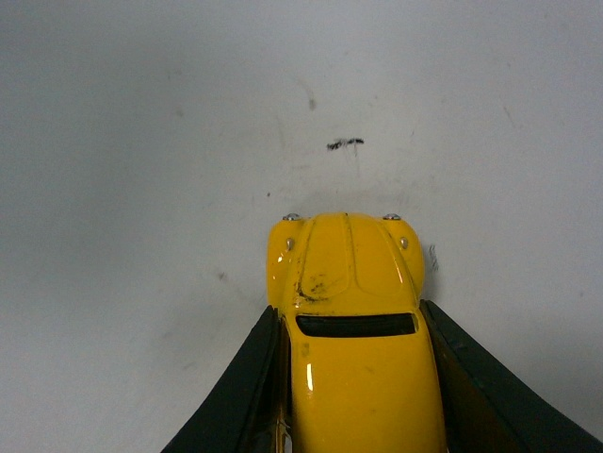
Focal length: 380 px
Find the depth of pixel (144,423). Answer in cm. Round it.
11 centimetres
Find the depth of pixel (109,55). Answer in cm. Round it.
16 centimetres
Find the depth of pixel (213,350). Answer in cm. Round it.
12 centimetres
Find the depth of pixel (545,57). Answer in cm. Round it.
17 centimetres
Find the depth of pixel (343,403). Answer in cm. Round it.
8 centimetres
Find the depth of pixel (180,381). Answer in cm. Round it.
12 centimetres
